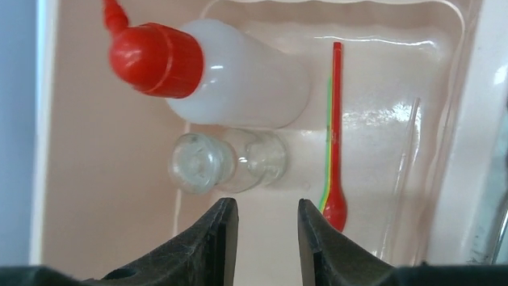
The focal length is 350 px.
**Question:** To make the red nozzle at (154, 55)'s bounding box enclose the red spoon at (335, 211) as well, do you extend it on the right or left side?
**Answer:** right

**Question:** If a sonar at the camera pinged, whose echo would come back last, the red spoon at (335, 211) or the red nozzle at (154, 55)?
**Answer:** the red spoon

**Question:** Reading the image line by line, starting at the top like a page of text, which of the red spoon at (335, 211) or the red nozzle at (154, 55) comes later?
**Answer:** the red spoon

**Question:** When a scanner sweeps this picture from top to bottom, does it reach the red spoon at (335, 211) earlier than the bottle at (228, 82)?
**Answer:** no

**Question:** Which side of the red nozzle at (154, 55) needs a block so the red spoon at (335, 211) can't slide sideways into it, left or right, from the camera's view?
**Answer:** right

**Question:** If a function returns true when its first argument is farther from the camera, does `check(the red nozzle at (154, 55), the red spoon at (335, 211))` return true?
**Answer:** no

